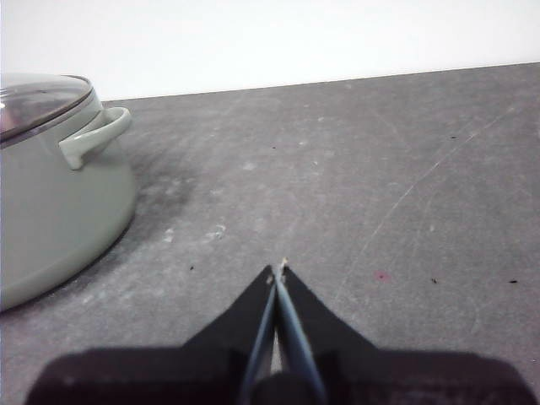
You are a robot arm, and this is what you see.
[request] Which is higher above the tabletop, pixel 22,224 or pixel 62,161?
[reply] pixel 62,161
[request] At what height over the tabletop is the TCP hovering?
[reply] roughly 0.121 m
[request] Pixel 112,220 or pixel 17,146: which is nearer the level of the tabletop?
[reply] pixel 112,220
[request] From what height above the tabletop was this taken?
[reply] roughly 0.214 m
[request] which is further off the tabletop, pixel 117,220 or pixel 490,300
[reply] pixel 117,220
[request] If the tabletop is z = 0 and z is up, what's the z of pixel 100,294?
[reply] roughly 0.000 m
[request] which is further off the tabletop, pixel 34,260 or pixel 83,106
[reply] pixel 83,106
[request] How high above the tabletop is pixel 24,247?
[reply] roughly 0.062 m
